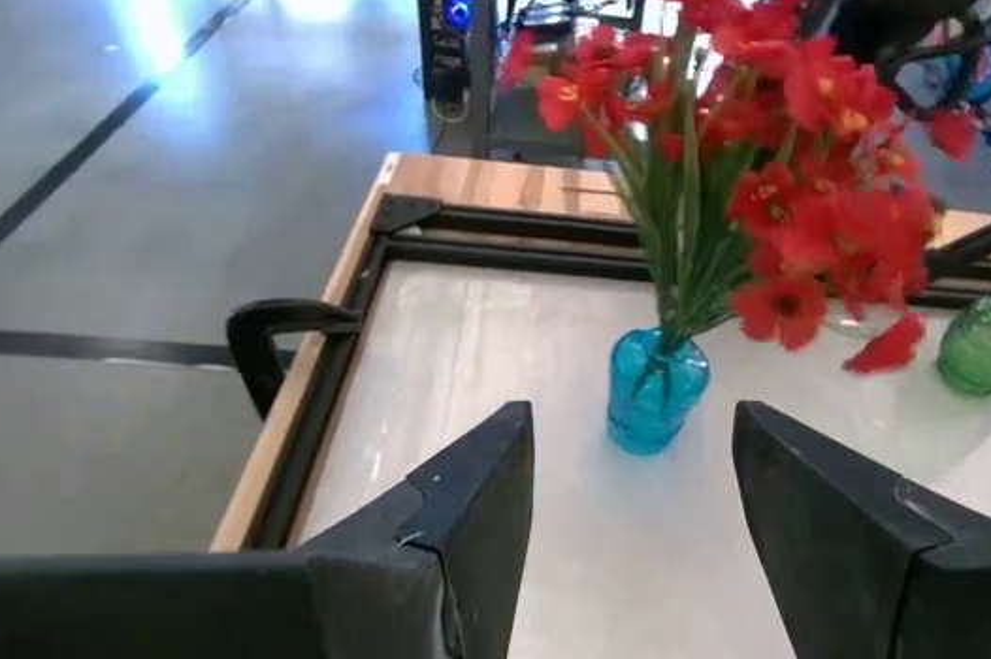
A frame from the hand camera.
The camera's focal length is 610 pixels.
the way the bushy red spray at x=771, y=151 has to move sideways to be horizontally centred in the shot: left.
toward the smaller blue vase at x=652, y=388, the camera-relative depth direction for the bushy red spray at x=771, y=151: farther
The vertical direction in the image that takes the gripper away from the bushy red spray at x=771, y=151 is down.
